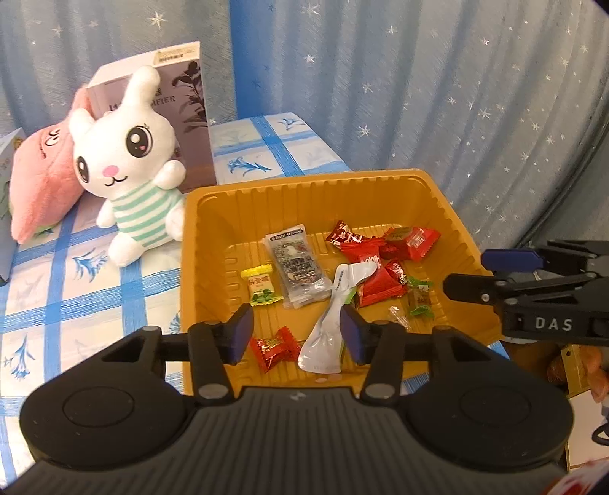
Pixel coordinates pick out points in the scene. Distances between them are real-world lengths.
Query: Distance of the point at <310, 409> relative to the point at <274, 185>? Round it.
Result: Approximately 25 cm.
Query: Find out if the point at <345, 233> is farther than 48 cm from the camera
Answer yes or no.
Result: No.
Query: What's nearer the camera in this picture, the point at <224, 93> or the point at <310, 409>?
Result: The point at <310, 409>.
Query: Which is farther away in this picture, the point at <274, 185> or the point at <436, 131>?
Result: The point at <436, 131>.
